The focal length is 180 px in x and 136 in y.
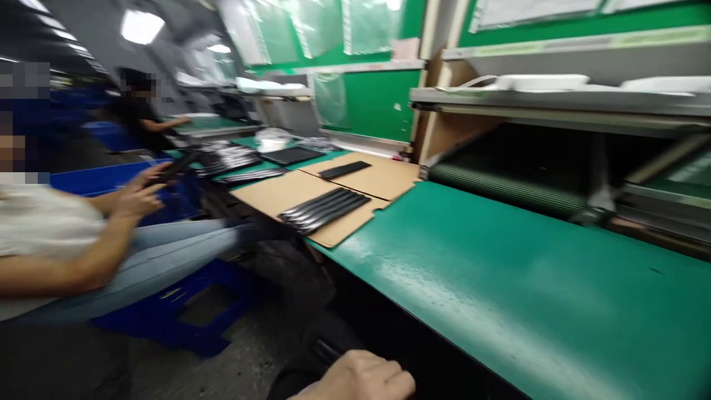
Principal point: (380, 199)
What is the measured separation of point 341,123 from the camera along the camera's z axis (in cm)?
90.0

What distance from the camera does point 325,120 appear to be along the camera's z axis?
3.114 feet

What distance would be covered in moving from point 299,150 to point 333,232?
1.10 meters

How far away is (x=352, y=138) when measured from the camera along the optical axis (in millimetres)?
948

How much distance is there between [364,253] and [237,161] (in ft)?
3.04

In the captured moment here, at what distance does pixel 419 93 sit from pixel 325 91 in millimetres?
558

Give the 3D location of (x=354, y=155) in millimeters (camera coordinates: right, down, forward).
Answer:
(-132, -305, 914)

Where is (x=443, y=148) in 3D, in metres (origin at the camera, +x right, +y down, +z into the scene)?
(0.256, -0.273, 0.717)

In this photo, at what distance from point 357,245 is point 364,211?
134mm

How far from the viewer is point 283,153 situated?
1.21 m

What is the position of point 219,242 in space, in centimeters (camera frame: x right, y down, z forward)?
(-62.8, 22.5, 69.2)

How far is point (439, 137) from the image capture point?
69.1 cm

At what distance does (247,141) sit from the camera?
1.06 metres

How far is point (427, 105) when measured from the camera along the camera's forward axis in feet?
1.64

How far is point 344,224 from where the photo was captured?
457mm

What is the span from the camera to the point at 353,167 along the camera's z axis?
30.83 inches
